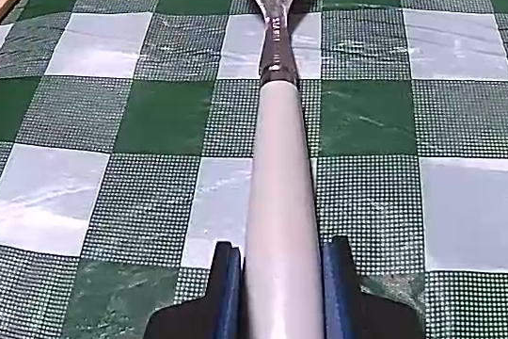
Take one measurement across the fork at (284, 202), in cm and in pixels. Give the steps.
True span ≈ 1.5 cm
Endpoints: (250, 203), (314, 202)
Span in the image = √((314 - 250)² + (203 - 202)²) = 64 px
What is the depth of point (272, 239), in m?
0.12
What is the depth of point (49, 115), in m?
0.17
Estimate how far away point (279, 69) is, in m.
0.17
